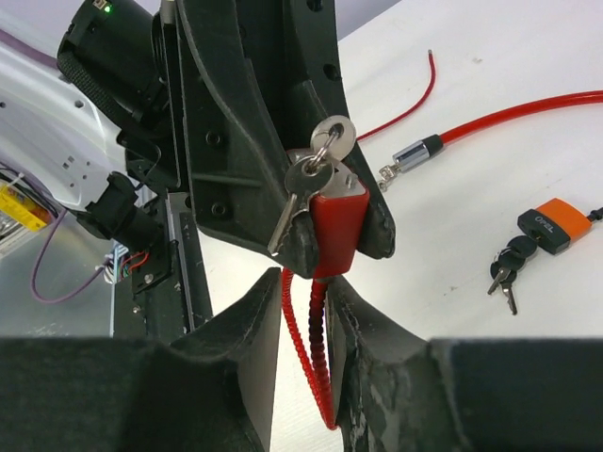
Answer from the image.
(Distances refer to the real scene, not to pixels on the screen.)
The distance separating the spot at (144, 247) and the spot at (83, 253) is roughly 191 millimeters.
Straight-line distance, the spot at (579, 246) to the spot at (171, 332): 472 millimeters.
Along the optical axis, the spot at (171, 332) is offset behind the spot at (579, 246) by 152 millimeters.
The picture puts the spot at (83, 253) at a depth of 692 millimeters.
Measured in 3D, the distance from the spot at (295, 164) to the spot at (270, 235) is 27 millimeters.
